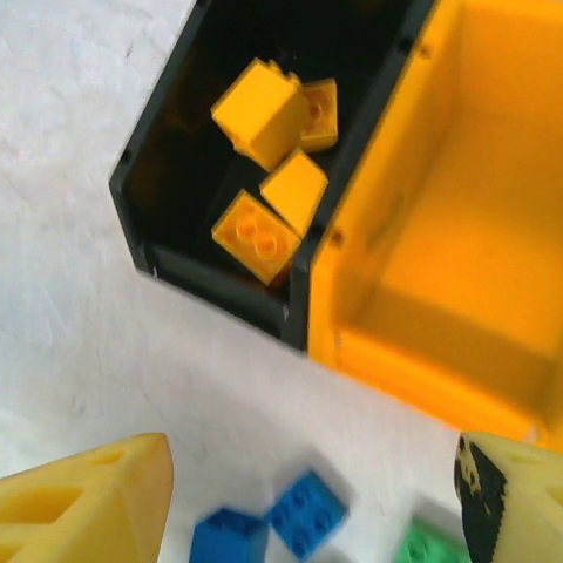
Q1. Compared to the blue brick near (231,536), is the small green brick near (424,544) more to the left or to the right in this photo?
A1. right

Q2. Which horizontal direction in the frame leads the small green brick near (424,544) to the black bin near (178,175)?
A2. left

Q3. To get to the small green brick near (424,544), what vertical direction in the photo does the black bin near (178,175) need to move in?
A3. down

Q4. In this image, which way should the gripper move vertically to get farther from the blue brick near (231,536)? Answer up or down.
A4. up

